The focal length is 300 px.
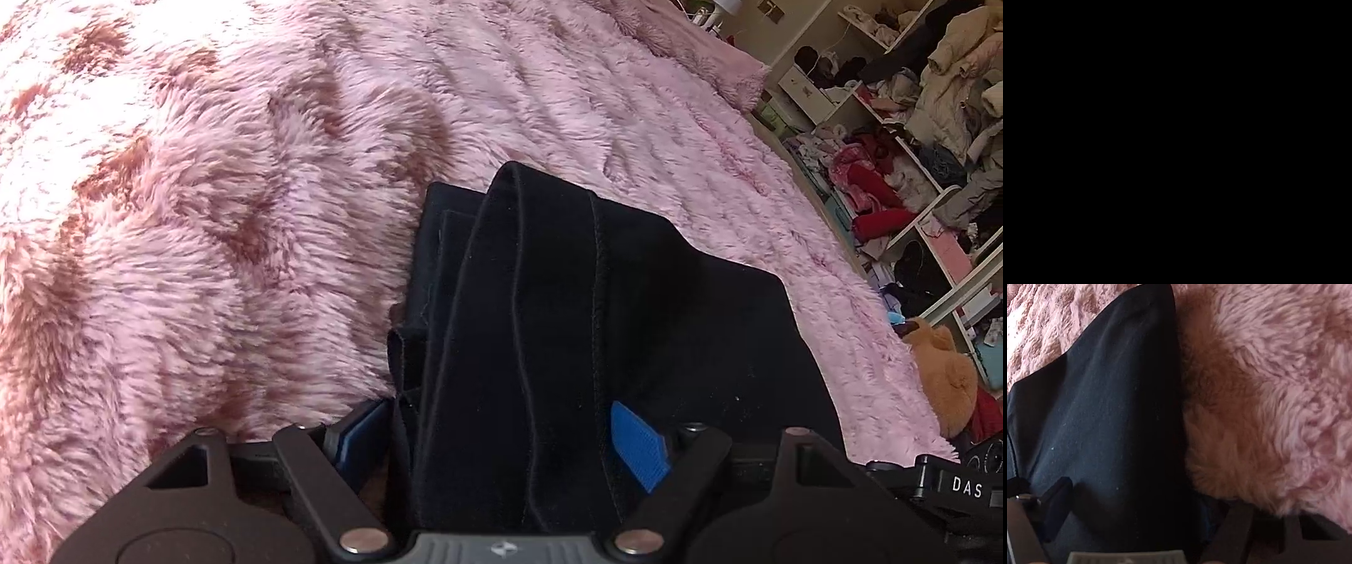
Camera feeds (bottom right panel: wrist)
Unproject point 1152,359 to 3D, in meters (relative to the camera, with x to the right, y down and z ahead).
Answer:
(-0.012, -0.029, 0.132)

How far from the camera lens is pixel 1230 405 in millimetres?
128

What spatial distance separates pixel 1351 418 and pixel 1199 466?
0.202 ft

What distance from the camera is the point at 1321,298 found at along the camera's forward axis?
113mm

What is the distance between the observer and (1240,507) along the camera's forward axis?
3.64 inches

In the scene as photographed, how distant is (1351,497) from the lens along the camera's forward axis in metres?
0.08

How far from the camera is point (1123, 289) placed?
24.5cm

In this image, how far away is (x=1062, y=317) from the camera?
12.96 inches

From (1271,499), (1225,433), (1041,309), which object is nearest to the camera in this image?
(1271,499)

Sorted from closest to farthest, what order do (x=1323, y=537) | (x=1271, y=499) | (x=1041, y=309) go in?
(x=1323, y=537) → (x=1271, y=499) → (x=1041, y=309)

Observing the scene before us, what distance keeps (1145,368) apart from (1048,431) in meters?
0.10

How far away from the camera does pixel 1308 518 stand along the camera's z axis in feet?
0.27

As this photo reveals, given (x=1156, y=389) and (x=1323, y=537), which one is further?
(x=1156, y=389)

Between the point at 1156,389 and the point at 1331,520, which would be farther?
the point at 1156,389

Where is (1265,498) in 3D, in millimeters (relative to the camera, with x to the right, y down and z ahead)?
(30, 26, 100)

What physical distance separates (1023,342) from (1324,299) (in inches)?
17.86

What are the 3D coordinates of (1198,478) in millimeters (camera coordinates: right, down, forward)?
(8, 21, 117)

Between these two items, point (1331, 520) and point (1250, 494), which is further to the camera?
point (1250, 494)

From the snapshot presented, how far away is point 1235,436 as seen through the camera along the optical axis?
0.395 feet

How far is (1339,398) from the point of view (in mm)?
95

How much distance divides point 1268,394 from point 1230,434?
0.02 meters

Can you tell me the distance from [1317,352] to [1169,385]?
0.06m
